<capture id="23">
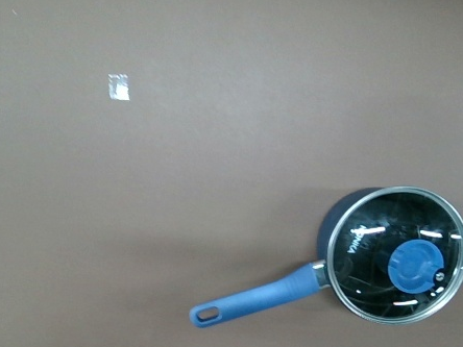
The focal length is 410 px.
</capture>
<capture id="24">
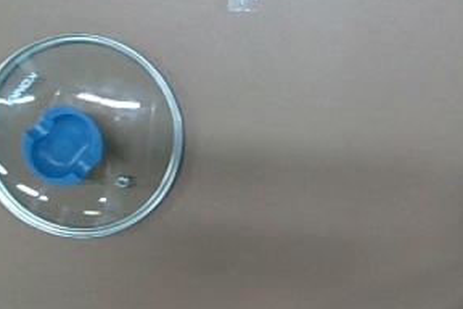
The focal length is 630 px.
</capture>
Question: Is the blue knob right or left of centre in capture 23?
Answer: Right.

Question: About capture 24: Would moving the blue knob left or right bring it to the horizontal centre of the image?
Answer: Right.

